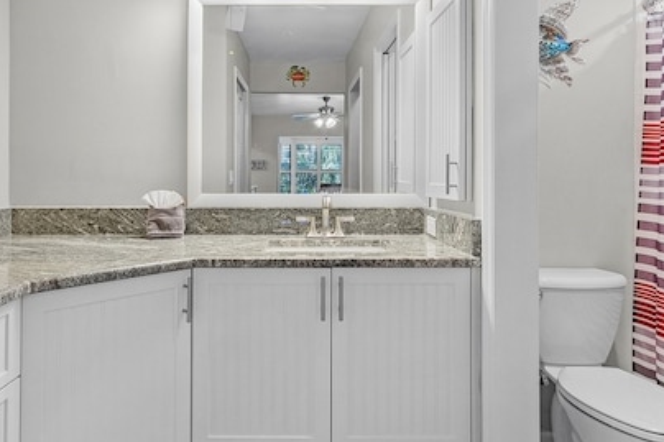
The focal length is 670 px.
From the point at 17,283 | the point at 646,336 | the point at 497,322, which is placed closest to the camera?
the point at 17,283

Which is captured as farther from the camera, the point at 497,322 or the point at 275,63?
the point at 275,63

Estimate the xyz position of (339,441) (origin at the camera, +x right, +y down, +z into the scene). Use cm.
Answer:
(2, 68, 211)

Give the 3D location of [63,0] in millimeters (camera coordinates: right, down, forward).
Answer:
(-1114, -912, 2694)

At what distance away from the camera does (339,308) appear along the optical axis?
208cm

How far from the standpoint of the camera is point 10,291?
1.57 metres

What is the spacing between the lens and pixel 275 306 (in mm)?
2079

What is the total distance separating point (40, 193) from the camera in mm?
2745

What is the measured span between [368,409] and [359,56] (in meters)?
1.47

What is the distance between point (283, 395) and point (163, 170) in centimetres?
117

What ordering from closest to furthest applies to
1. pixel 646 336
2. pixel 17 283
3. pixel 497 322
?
pixel 17 283 < pixel 497 322 < pixel 646 336

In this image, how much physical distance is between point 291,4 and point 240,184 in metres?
0.79

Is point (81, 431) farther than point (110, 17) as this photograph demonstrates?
No

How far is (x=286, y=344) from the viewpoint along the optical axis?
82.2 inches

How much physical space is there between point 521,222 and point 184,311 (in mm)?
1032

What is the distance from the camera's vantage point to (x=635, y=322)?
268 cm

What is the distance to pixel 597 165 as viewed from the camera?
8.88 ft

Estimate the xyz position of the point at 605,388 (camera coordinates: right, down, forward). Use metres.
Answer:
(0.90, 0.55, 2.27)

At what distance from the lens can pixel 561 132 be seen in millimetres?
2689

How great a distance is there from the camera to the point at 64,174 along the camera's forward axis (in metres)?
2.75

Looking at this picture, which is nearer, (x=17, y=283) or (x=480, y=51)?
(x=17, y=283)

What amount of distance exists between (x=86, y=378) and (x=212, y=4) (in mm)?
1643

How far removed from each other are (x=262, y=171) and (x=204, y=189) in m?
0.25
